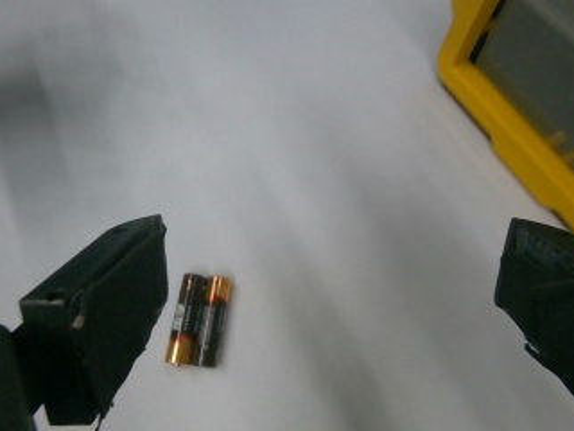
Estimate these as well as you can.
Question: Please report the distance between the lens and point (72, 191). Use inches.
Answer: 10.3

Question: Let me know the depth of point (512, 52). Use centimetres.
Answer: 24.0

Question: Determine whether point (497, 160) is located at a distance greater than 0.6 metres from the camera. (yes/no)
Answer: no

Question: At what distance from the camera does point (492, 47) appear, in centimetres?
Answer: 25.0

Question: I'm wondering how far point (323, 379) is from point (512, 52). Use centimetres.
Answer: 22.8

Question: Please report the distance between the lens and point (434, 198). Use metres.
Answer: 0.260

